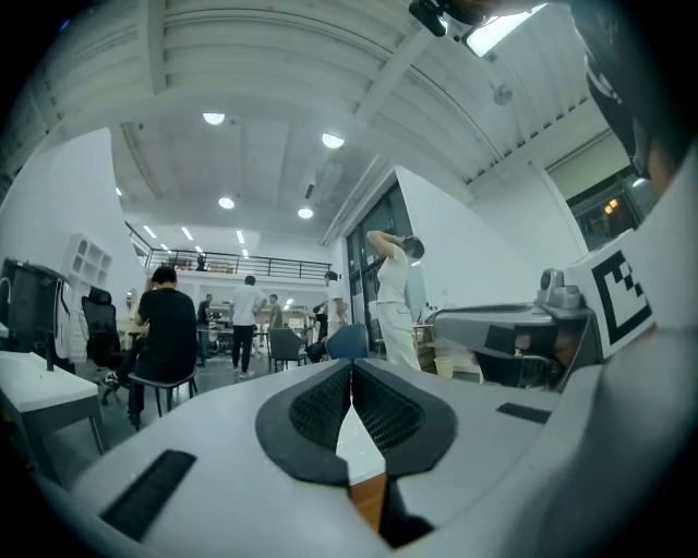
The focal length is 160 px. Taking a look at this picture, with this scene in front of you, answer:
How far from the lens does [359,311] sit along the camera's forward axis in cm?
561.7

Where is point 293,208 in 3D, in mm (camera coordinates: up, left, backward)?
(2643, 2169, -5948)

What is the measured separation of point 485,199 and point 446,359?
91.13 inches

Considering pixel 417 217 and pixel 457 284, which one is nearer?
pixel 457 284

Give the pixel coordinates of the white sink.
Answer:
(358,443)

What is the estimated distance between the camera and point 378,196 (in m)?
4.605

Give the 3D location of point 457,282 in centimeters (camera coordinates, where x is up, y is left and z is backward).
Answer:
(-9.7, -165.5, -226.8)

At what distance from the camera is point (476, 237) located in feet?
6.594

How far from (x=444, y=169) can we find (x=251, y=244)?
21.903ft

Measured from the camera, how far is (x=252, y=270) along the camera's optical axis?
5.683 meters

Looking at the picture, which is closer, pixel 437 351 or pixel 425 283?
pixel 437 351

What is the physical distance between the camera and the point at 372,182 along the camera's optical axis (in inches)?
173.65

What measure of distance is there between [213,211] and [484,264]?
799.9 centimetres

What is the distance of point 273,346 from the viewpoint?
1.900 metres

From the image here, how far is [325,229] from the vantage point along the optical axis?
710.1 cm

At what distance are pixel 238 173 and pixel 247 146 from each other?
1.040 metres

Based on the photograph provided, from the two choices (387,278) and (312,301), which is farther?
(312,301)

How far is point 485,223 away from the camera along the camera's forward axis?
1864 mm
